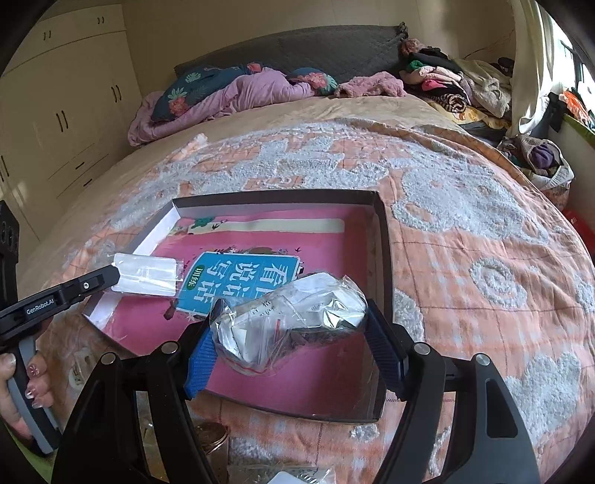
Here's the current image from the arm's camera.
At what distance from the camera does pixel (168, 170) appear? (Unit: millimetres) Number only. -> 546
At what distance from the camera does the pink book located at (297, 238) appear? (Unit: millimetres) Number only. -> 259
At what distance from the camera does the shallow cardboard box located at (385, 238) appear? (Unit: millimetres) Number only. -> 193
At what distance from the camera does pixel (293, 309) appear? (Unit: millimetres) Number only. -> 96
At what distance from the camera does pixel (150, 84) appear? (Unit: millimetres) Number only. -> 1786
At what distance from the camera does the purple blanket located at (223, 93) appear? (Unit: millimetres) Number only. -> 1160
